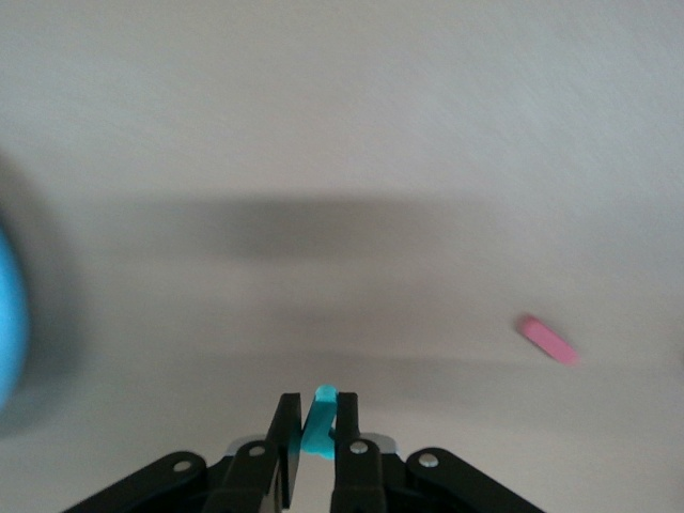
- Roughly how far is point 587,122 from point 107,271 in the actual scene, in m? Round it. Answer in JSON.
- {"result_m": 0.24}
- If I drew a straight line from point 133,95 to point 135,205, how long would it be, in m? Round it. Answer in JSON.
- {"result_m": 0.05}
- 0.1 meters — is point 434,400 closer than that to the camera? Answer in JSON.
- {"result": false}
